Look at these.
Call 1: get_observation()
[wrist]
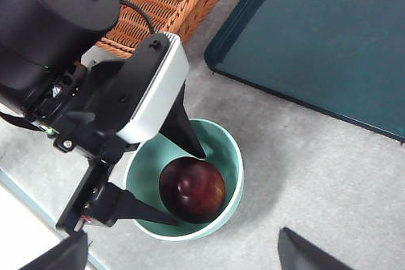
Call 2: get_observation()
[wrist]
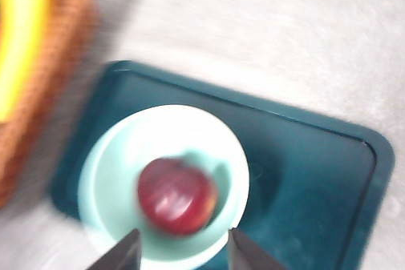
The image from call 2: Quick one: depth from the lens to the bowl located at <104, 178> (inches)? 11.2 inches
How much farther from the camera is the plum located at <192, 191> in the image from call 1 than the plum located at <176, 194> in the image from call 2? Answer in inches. 2.3 inches
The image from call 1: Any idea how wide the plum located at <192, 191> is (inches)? 2.4 inches
